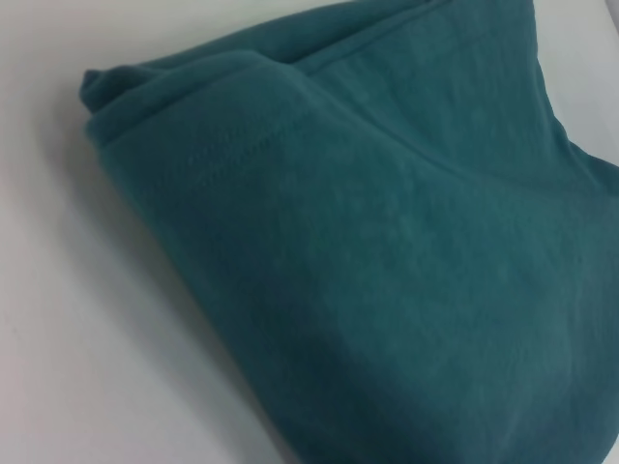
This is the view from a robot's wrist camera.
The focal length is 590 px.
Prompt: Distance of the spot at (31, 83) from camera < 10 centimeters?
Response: no

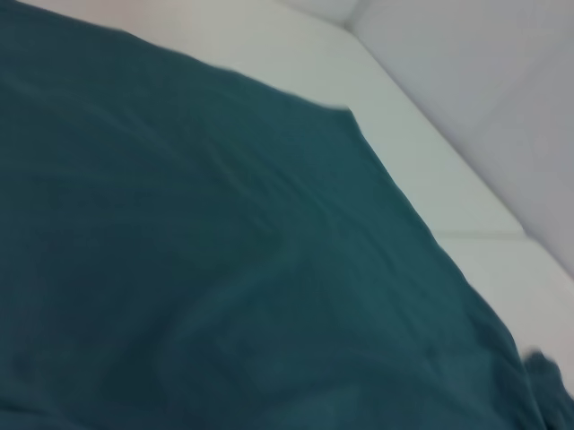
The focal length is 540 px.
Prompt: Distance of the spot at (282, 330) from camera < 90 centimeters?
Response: yes

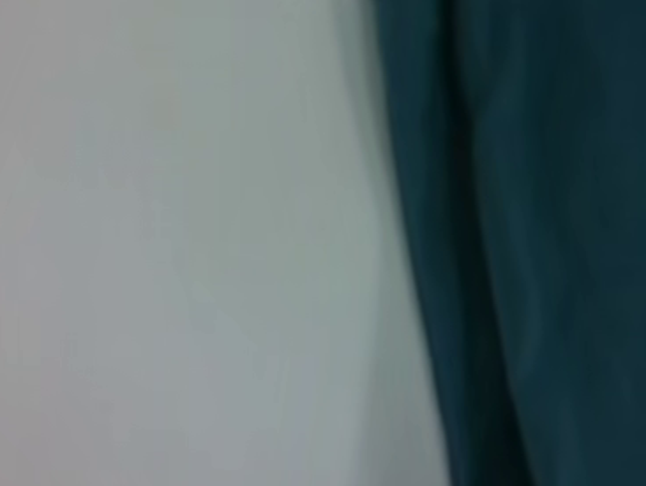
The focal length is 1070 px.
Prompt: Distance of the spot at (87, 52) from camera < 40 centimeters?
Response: yes

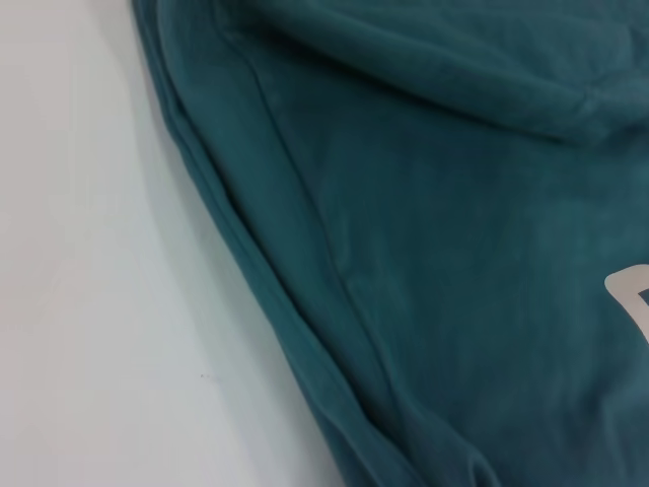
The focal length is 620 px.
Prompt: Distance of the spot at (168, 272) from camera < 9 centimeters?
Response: no

